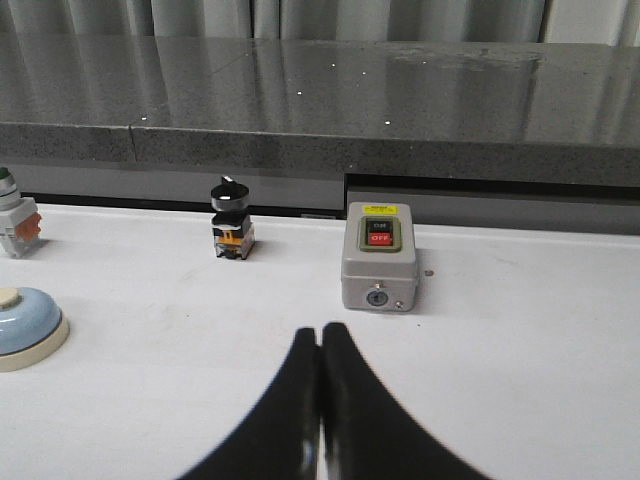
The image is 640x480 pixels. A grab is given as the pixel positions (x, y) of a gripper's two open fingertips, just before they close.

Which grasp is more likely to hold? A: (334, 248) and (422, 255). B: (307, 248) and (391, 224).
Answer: A

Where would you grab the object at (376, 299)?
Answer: [[331, 256], [424, 260]]

